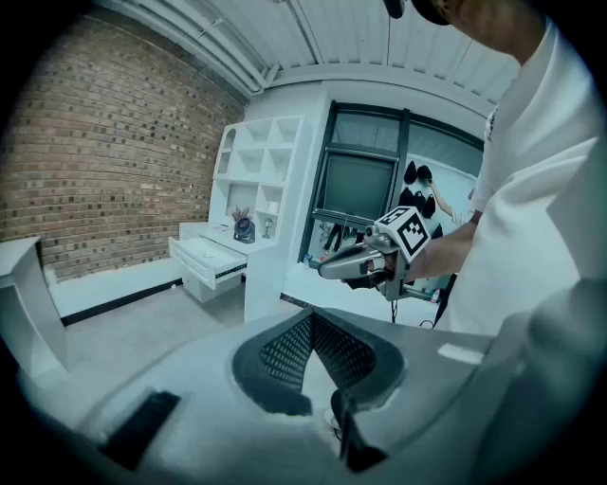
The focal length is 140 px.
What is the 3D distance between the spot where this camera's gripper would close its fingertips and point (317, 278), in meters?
1.55

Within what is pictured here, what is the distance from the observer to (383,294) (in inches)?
9.33

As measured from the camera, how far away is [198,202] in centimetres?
144.1

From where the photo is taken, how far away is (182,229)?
1.18 m

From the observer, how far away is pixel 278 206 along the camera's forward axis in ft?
4.16

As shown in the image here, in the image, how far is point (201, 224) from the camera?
1312mm

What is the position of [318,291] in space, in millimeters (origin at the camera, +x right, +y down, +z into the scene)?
(136, 570, 1566)

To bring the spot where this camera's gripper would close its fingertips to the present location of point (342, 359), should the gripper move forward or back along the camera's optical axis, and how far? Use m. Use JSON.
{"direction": "back", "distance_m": 0.037}

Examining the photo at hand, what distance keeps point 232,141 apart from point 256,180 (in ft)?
2.41

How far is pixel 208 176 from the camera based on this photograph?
1.45m

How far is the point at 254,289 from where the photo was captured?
1.06m

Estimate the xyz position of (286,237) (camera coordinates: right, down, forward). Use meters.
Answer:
(-0.187, -0.038, 1.377)

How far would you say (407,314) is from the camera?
1.39 m

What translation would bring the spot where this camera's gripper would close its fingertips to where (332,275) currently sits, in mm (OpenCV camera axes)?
(35, 2, 116)

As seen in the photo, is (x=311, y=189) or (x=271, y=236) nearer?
(x=271, y=236)

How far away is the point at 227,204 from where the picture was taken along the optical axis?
169.4cm

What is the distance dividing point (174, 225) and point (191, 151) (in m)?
0.83

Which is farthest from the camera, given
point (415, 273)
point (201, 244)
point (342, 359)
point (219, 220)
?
point (219, 220)

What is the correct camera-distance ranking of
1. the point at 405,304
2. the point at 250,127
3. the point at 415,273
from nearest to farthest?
the point at 415,273
the point at 250,127
the point at 405,304

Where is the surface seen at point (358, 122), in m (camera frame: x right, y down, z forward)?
(0.686, -1.576, 1.513)

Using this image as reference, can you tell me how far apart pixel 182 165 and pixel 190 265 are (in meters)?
1.16

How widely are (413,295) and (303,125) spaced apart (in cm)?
220.6

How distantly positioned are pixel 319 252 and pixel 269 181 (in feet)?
3.55

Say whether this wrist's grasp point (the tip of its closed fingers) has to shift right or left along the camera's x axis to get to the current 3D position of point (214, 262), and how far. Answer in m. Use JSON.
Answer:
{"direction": "left", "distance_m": 0.635}

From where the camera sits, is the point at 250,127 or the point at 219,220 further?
the point at 219,220

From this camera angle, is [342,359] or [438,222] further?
[438,222]

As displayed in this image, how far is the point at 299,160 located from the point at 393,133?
137.8cm
